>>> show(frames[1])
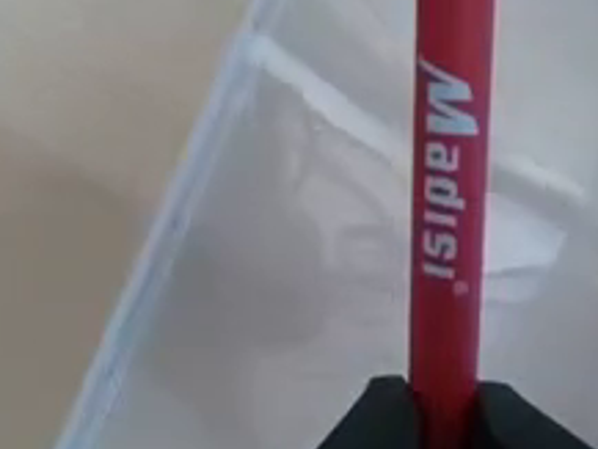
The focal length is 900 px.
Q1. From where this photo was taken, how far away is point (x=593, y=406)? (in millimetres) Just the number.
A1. 217

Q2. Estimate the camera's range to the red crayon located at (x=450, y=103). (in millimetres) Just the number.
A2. 90

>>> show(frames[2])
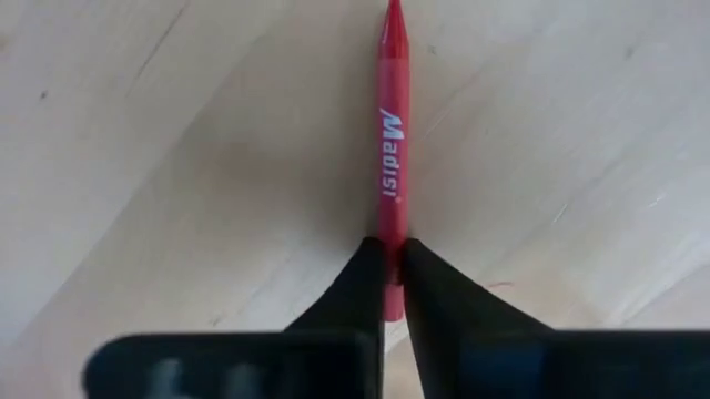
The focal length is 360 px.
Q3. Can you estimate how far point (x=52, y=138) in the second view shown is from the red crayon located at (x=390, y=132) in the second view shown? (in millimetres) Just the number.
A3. 90

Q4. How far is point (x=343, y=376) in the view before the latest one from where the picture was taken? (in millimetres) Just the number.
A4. 205

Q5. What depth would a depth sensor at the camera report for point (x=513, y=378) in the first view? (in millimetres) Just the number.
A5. 212

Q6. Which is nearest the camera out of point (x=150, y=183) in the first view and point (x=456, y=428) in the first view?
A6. point (x=456, y=428) in the first view

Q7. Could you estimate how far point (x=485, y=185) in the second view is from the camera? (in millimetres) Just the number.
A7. 100

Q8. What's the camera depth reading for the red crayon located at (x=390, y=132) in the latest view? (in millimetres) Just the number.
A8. 90

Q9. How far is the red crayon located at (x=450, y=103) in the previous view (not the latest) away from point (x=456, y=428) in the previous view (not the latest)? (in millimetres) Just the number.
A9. 36

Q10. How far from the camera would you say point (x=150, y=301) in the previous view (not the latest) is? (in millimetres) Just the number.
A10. 195

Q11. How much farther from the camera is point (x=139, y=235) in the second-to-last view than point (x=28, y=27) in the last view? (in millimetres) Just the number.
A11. 107

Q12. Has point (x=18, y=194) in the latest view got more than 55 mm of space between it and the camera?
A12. Yes

